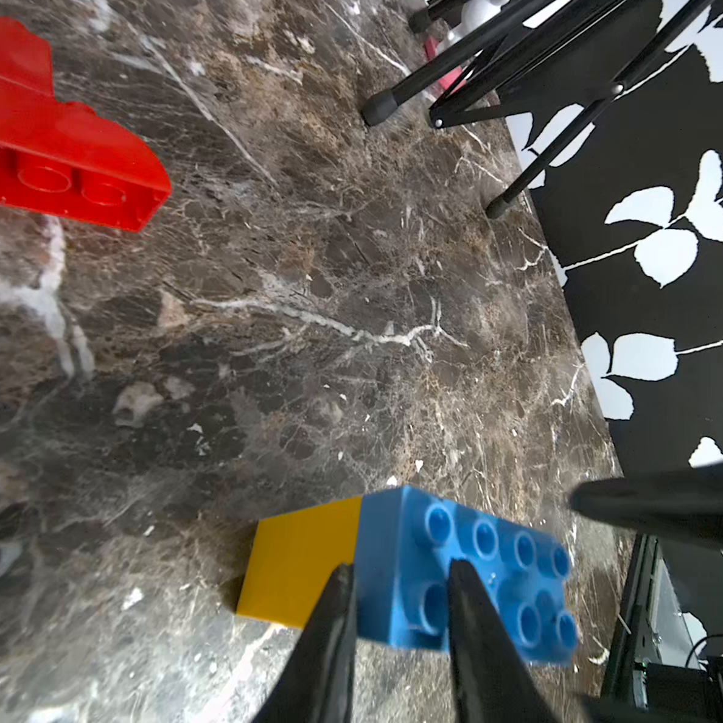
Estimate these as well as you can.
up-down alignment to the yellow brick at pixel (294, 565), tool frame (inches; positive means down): 1.1
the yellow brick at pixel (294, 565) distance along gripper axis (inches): 1.0
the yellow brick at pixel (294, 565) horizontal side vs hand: left
